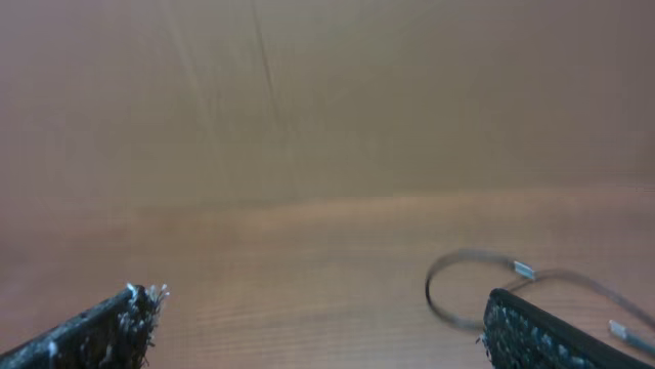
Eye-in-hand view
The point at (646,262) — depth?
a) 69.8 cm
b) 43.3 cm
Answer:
b)
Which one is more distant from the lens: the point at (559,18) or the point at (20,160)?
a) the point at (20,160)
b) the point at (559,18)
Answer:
a)
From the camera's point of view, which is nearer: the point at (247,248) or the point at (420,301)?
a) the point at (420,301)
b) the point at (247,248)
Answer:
a)
